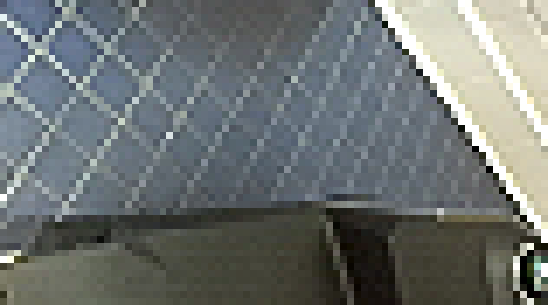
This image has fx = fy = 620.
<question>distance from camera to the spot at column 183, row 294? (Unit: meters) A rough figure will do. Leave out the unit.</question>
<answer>0.38</answer>
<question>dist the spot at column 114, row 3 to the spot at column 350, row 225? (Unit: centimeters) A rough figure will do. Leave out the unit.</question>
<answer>35</answer>
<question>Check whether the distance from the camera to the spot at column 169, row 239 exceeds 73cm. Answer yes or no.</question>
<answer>no</answer>
